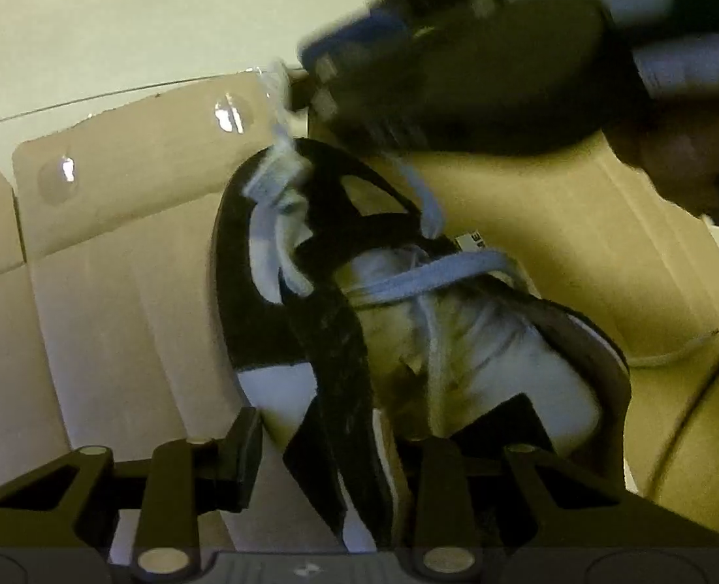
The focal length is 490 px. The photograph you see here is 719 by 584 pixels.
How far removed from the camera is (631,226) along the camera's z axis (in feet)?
0.950

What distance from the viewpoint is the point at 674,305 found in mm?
271

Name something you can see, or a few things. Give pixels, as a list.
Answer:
- shoe (450, 349)

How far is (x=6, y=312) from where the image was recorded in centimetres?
19.0

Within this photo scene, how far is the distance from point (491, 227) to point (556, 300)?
5.3 centimetres

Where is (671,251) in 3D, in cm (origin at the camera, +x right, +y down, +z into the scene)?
(21.9, -2.9, 29.0)

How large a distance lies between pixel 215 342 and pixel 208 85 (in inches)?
5.54

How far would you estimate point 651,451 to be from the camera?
8.86 inches

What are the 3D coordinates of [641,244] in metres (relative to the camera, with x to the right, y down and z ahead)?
(0.189, -0.032, 0.285)

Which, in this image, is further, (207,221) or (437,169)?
(437,169)

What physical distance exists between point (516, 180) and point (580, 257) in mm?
61

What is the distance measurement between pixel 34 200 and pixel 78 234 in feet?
0.107

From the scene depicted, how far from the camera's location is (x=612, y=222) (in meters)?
0.286

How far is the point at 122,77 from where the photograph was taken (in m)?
0.271

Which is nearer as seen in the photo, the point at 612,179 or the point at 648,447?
the point at 648,447

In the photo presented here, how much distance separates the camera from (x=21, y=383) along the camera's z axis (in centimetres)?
17.8

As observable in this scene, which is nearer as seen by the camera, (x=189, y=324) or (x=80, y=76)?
(x=189, y=324)

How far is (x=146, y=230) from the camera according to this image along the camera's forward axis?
22.2 centimetres
